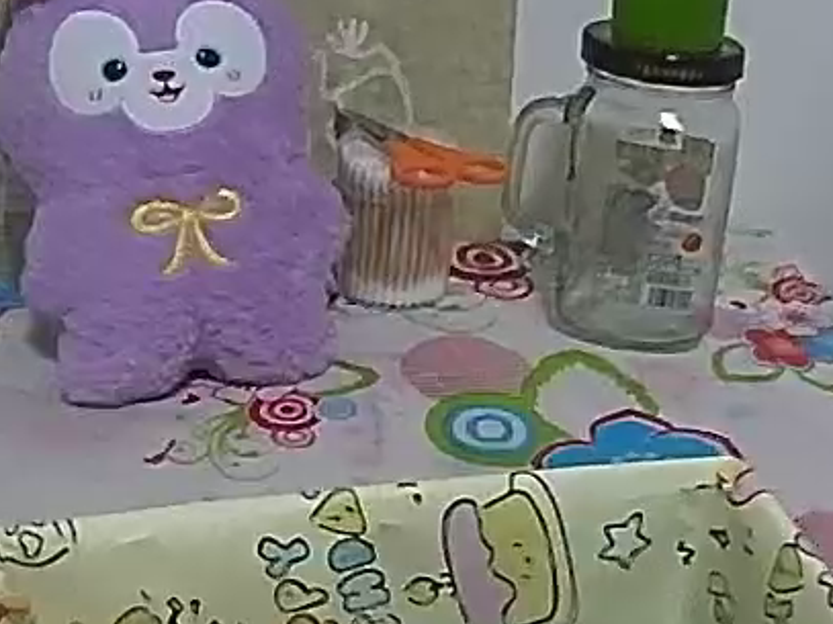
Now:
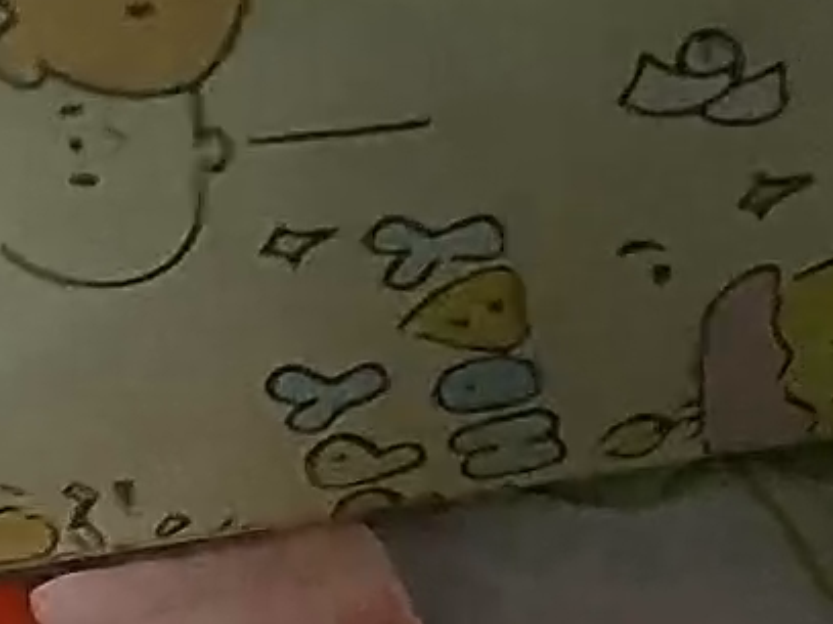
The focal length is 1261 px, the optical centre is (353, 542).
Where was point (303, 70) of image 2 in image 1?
out of view
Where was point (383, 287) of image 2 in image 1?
out of view
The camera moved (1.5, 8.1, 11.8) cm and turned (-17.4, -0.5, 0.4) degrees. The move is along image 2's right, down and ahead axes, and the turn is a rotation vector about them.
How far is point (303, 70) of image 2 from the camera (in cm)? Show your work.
Same point in image 1: out of view, so can't triangulate
Depth ≈ 9.0 cm
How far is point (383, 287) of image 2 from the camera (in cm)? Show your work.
Same point in image 1: out of view, so can't triangulate
Depth ≈ 11.1 cm
